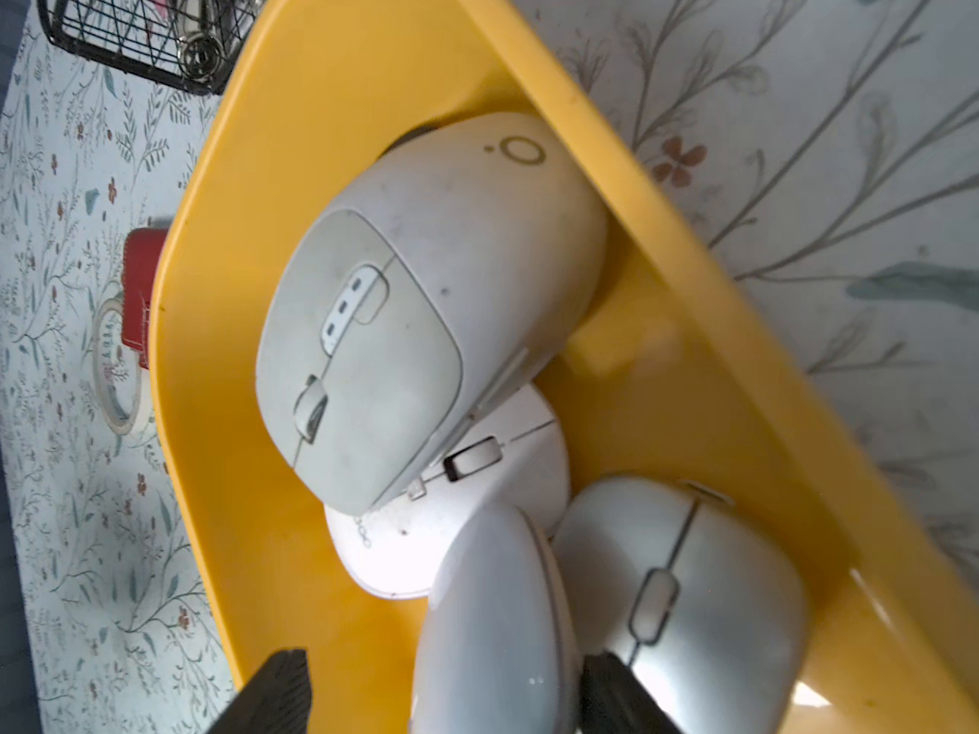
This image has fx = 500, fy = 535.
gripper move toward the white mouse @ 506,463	1.5 cm right, 1.2 cm up and 5.0 cm forward
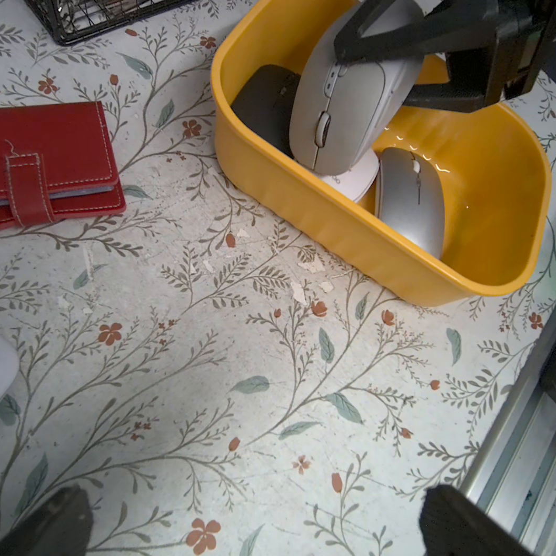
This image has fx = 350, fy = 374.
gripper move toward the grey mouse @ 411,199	12.3 cm right, 3.1 cm up and 21.3 cm forward
